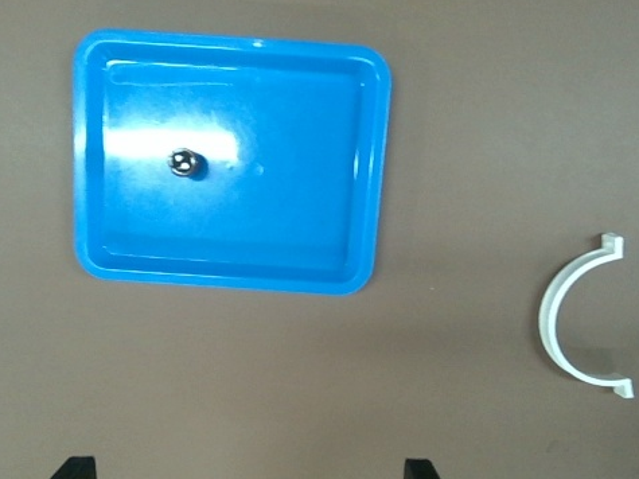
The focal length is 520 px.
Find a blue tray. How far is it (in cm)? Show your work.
Position in the image: (271, 207)
Edges: (75, 151), (381, 172)
Size in pixels = √((381 - 75)² + (172 - 151)²) = 307 px
Real size ≈ 33.2 cm
Depth = focal length × real size / size in pixels = 520 × 33.2 / 307 = 56.2 cm
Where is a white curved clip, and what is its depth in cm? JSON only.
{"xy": [611, 250], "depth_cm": 58.3}
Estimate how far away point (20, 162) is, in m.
0.585
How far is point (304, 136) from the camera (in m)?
0.579
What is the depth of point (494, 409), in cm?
64.3
